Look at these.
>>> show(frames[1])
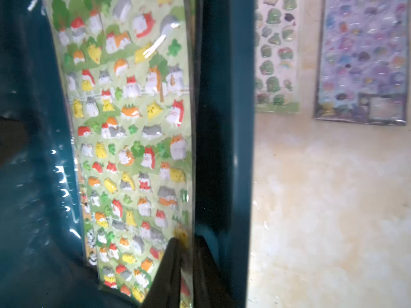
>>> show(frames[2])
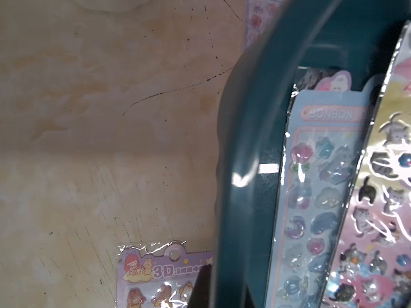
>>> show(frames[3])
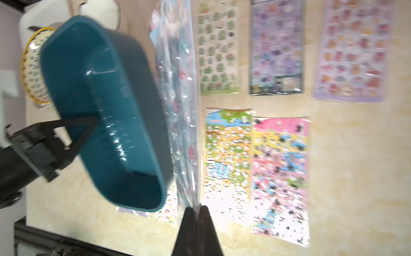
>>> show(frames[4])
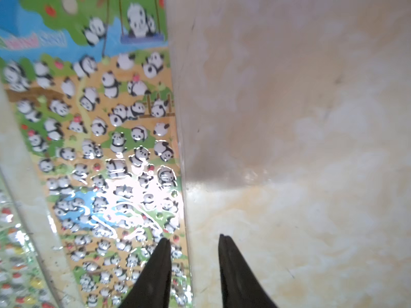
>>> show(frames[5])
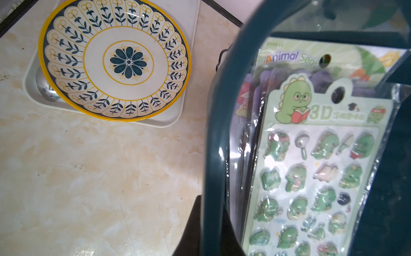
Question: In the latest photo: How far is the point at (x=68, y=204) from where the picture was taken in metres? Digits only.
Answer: 0.197

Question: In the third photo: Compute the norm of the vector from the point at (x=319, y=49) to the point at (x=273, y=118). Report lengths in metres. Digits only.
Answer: 0.141

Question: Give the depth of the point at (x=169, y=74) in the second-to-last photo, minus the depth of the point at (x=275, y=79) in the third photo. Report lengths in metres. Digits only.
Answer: -0.219

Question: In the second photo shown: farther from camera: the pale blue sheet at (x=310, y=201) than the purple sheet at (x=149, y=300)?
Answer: no

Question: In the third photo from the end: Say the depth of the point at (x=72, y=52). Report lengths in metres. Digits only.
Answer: 0.233

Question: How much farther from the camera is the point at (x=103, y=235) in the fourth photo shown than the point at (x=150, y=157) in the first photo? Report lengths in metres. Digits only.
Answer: 0.032

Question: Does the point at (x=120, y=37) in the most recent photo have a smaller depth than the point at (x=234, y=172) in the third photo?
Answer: yes

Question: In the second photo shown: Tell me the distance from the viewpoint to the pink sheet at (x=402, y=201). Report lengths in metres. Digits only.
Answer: 0.097

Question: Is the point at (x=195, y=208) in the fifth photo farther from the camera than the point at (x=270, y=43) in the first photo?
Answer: no

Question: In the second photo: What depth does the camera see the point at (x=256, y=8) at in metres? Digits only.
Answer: 0.242

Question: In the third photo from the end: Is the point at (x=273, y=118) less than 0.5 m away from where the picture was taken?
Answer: yes

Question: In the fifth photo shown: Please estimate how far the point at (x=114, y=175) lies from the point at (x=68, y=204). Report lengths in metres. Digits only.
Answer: 0.062

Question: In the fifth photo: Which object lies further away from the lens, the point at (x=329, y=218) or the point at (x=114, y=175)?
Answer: point at (x=114, y=175)

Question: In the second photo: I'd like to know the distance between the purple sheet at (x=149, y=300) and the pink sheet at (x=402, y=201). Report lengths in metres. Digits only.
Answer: 0.193

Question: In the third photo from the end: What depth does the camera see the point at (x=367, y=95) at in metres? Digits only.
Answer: 0.285

